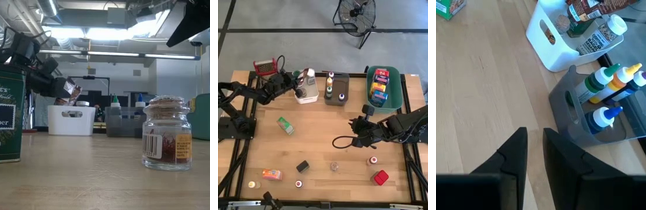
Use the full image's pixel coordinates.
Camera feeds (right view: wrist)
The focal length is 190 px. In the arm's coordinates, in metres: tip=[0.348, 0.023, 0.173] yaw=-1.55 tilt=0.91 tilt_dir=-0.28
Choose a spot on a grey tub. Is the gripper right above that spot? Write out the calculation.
Grey tub: at (585, 135)
Going straight down, the gripper lands at: (478, 177)
Gap right in the picture ≈ 0.145 m
Gap up in the picture ≈ 0.059 m
Picture right, in the arm's axes = (cos(yaw), sin(yaw)) = (cos(-1.55), sin(-1.55)) = (0.021, -1.000)
Picture up, in the arm's axes = (-sin(yaw), cos(yaw)) = (1.000, 0.021)
Move = gap right × picture right + gap up × picture up = 0.145 × (0.021, -1.000) + 0.059 × (1.000, 0.021) = (0.062, -0.144) m
New position = tip + move = (0.348, 0.023) + (0.062, -0.144) = (0.410, -0.121) m
Length of the move = √(0.062² + (-0.144)²) = 0.157 m
Lined up (within 0.02 m)? 0.157 ≥ 0.02, so no
